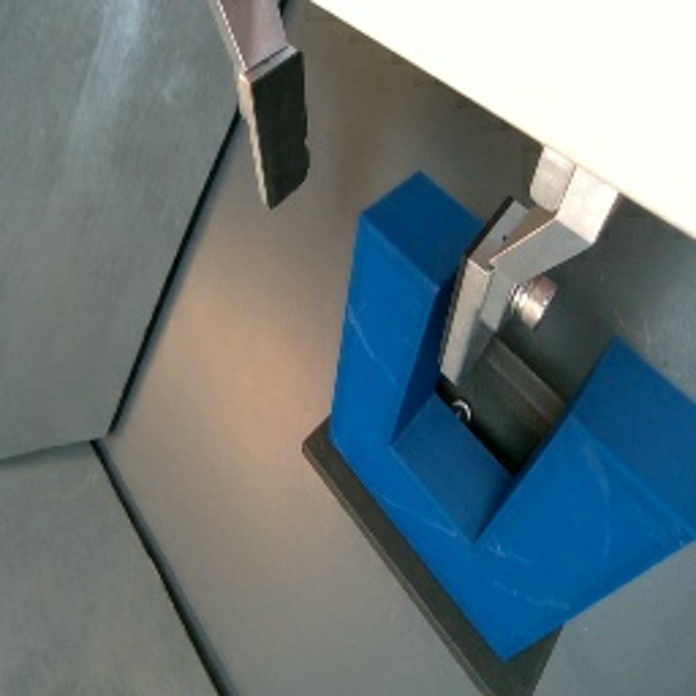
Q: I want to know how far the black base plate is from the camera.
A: I'd say 16.3 cm.
